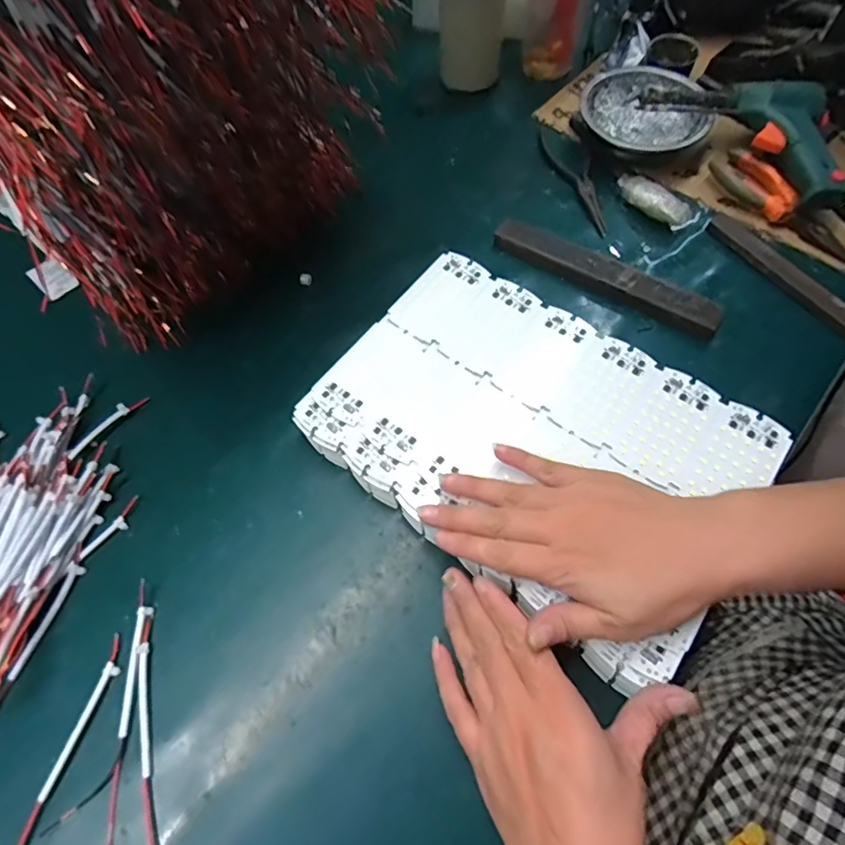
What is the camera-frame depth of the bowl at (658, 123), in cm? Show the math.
Opposite edges: (580, 114), (715, 115)
Physical span parallel to the image plane: about 14.2 cm
Span in the image = sqrt((715 - 580)^2 + (115 - 114)^2) = 135 px
Focal length: about 520 px
Distance from the camera = focal length * physical span / span in the image = 520 * 14.2 / 135 = 54.7 cm
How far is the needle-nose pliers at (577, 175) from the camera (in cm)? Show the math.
Opposite edges: (537, 133), (606, 230)
Physical span parallel to the image plane: about 12.3 cm
Span in the image = sqrt((606 - 537)^2 + (230 - 133)^2) = 119 px
Distance from the camera = focal length * physical span / span in the image = 520 * 12.3 / 119 = 53.7 cm
